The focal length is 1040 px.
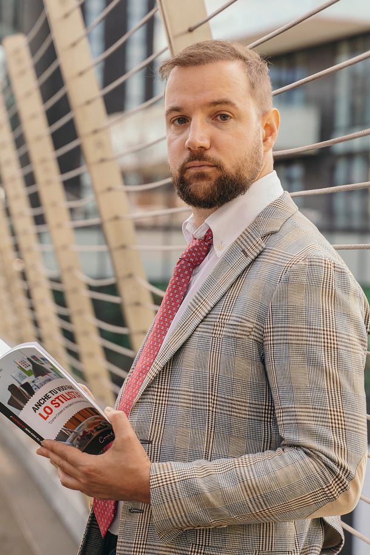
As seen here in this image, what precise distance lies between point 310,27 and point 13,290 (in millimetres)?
17446

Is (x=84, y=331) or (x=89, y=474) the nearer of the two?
(x=89, y=474)

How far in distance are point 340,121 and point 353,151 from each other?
1.00 m

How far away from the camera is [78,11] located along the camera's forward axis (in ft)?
11.7

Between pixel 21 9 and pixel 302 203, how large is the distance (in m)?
24.3

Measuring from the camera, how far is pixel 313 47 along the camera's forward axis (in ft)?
77.9

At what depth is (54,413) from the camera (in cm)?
156

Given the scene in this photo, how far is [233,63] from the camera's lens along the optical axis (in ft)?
5.48

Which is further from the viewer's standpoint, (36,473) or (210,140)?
(36,473)

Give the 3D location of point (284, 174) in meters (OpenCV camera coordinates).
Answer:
(2.25, -2.34, 23.81)

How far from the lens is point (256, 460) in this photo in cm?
141

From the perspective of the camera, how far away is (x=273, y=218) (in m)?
1.59

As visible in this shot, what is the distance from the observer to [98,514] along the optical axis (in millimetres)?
1719

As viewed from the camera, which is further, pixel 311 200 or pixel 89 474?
pixel 311 200

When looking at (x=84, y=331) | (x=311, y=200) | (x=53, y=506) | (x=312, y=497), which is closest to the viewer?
(x=312, y=497)

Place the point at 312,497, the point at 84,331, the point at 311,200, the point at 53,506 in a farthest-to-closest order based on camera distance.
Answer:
the point at 311,200 > the point at 53,506 > the point at 84,331 > the point at 312,497

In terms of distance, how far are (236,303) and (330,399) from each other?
208 millimetres

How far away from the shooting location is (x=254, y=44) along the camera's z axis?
2.04 m

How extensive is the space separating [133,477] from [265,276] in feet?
1.12

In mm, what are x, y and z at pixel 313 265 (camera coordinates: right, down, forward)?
(178, -17, 1450)

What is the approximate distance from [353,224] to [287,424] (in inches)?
819

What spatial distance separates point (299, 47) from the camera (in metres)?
24.2

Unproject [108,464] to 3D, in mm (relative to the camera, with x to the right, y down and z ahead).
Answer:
(-110, 269, 1490)
